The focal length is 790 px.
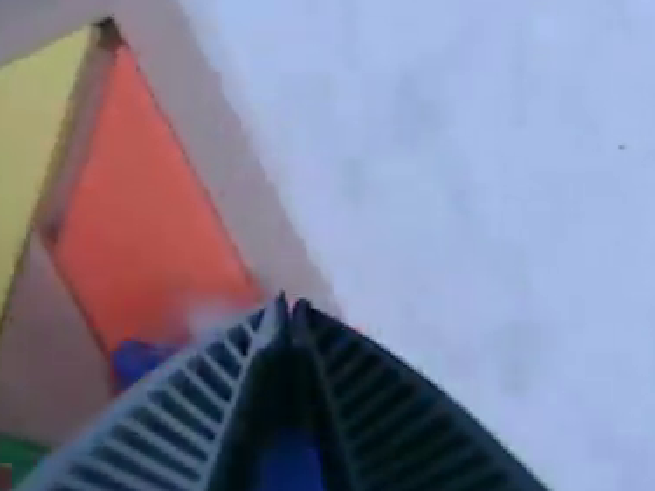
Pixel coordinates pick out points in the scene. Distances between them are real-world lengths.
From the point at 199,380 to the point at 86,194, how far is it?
0.119 ft

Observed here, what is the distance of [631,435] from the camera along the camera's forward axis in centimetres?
14.4

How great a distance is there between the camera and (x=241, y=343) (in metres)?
0.12

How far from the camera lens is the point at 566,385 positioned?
14.2cm

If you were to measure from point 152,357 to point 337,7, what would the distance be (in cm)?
6.3

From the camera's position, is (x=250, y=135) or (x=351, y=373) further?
(x=250, y=135)

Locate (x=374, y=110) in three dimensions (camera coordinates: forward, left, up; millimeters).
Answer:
(130, -8, 22)

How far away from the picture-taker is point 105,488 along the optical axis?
89 millimetres

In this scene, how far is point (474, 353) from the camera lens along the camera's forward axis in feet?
0.46

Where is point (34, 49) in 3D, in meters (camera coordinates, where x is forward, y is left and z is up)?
(0.116, 0.044, 0.029)

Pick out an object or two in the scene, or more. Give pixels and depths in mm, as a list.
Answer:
- orange triangle (144,219): 122 mm
- square wooden tray (191,98): 119 mm

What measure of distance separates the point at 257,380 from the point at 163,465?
0.067 feet

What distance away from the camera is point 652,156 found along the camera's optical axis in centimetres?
13.3

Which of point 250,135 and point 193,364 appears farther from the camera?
point 250,135

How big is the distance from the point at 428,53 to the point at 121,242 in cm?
5.8

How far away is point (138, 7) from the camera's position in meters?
0.12

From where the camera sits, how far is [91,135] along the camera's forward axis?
0.390ft
